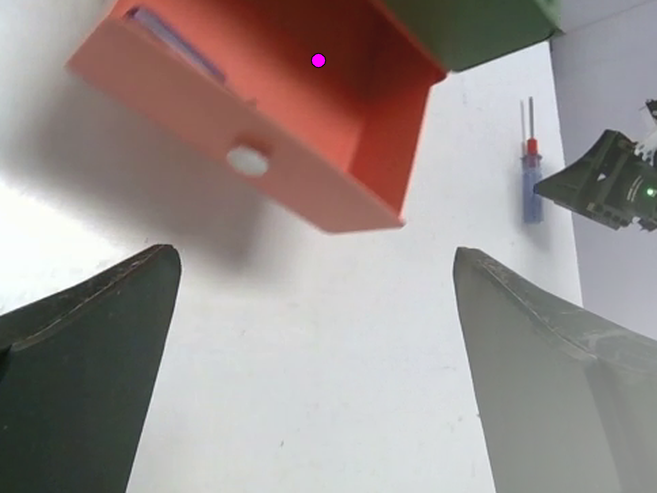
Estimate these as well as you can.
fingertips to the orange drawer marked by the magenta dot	24.3 centimeters.
